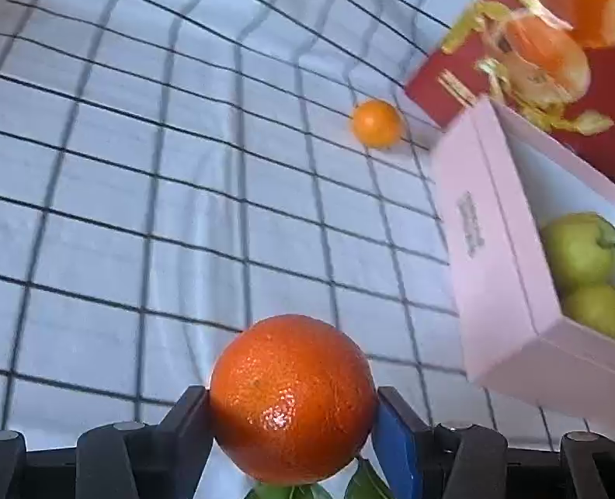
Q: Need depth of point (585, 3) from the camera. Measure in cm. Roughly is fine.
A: 38 centimeters
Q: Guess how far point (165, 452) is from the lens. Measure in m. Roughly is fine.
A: 0.10 meters
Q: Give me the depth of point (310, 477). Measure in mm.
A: 132 millimeters
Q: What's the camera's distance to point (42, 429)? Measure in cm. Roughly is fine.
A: 17 centimeters
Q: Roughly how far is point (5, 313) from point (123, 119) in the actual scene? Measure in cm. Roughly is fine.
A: 13 centimeters
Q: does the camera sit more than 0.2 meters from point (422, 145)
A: yes
